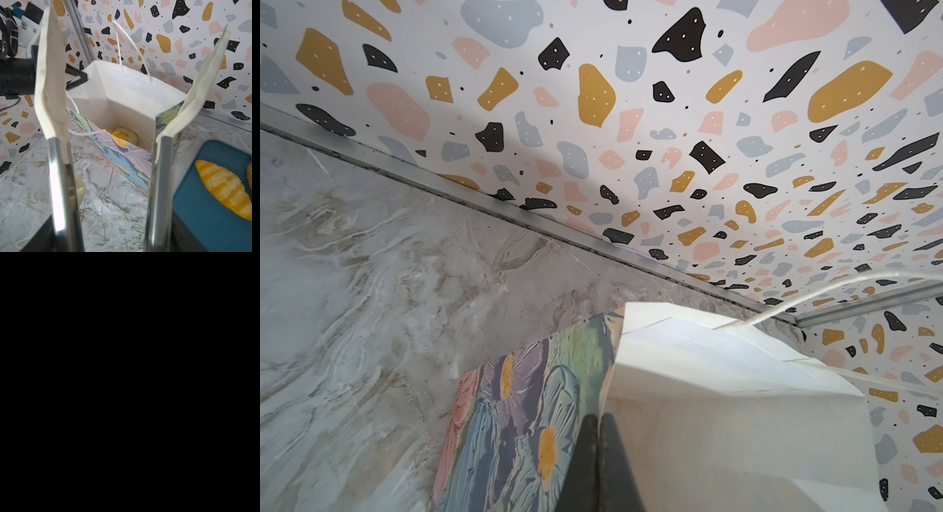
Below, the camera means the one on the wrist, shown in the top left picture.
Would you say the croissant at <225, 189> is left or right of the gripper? Right.
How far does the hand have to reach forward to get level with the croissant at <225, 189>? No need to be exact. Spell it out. Fifteen centimetres.
